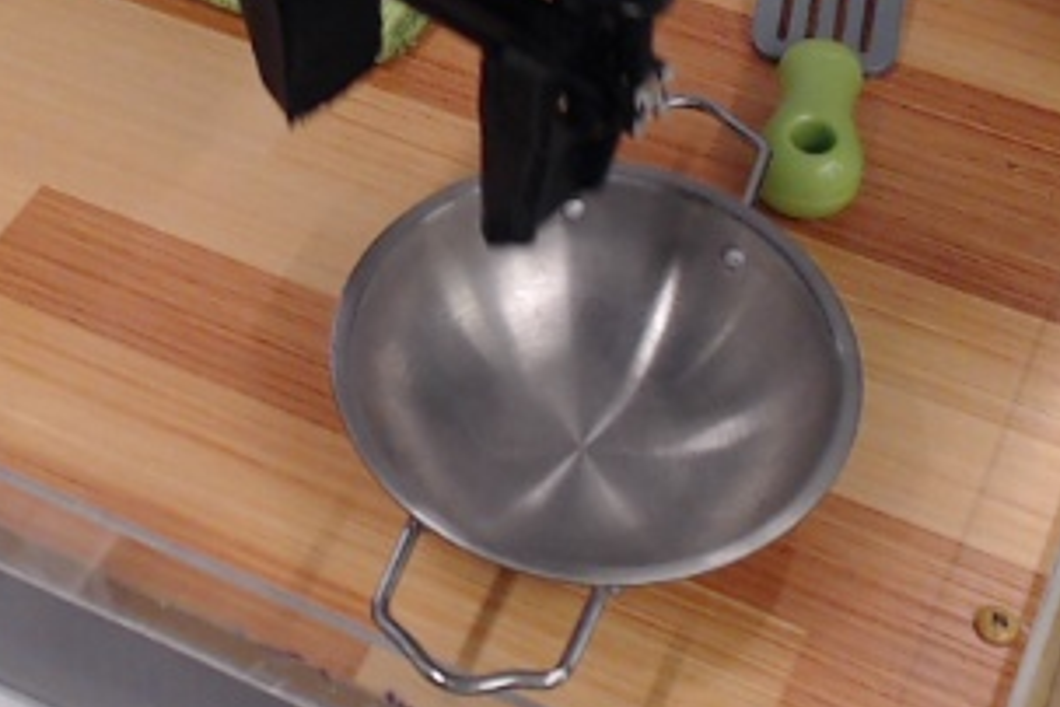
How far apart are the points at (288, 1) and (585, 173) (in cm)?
6.4
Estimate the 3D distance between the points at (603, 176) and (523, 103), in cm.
4.1
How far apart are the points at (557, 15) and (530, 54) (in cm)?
0.8
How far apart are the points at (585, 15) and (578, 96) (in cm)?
1.5
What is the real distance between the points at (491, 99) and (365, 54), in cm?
6.9
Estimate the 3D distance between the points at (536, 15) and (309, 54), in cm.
6.3
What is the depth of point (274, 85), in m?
0.411
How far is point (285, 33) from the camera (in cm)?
40.1
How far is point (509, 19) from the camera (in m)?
0.362
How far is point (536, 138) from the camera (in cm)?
35.6
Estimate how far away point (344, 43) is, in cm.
41.7
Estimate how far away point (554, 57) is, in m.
0.348
